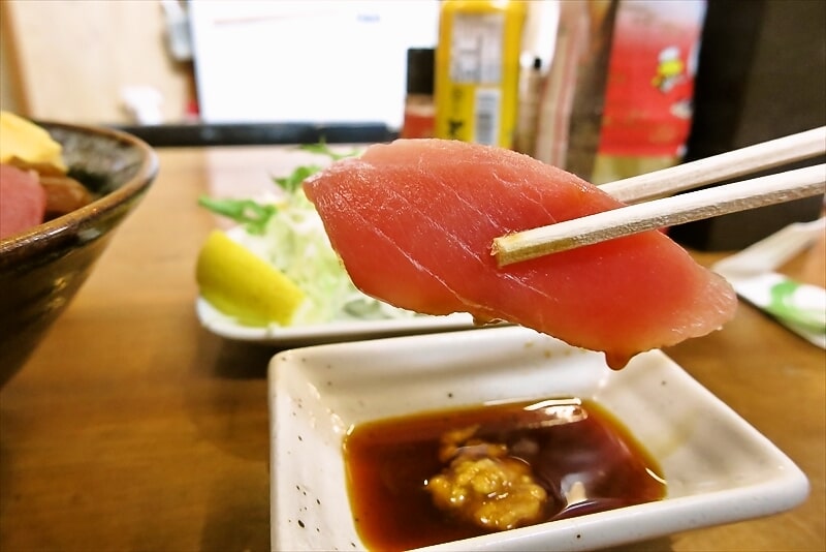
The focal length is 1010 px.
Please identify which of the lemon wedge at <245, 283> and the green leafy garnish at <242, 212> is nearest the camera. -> The lemon wedge, I think.
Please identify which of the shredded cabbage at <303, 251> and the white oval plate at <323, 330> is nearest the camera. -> The white oval plate, I think.
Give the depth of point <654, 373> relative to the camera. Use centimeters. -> 39.4 centimeters, roughly.
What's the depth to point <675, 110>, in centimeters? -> Roughly 55.6 centimeters.
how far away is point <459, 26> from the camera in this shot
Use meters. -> About 0.588 meters from the camera.
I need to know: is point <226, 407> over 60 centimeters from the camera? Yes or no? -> no
